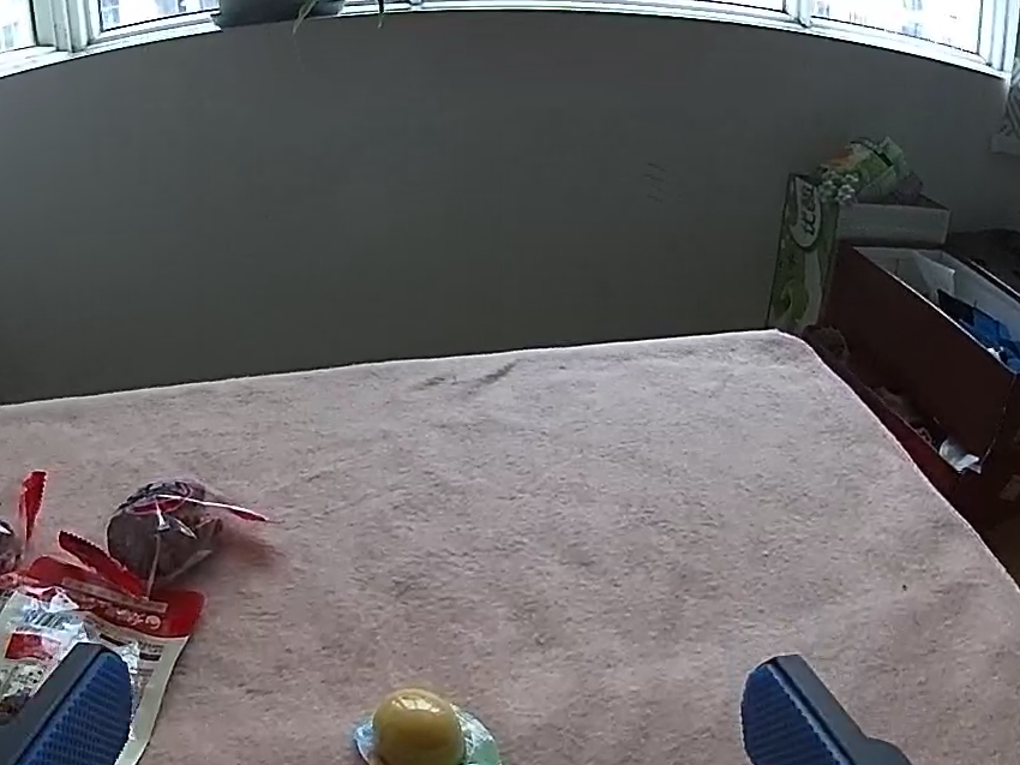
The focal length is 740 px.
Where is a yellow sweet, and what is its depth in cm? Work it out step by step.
Pixel: (417, 728)
Opposite edges: (374, 738), (460, 729)
Size in pixels = √((460 − 374)² + (738 − 729)²) = 86 px
True size ≈ 2.5 cm
Depth = focal length × true size ÷ size in pixels = 740 × 2.5 ÷ 86 = 21.5 cm
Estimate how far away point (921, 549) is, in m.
0.265
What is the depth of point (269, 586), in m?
0.281
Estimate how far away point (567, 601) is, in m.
0.267
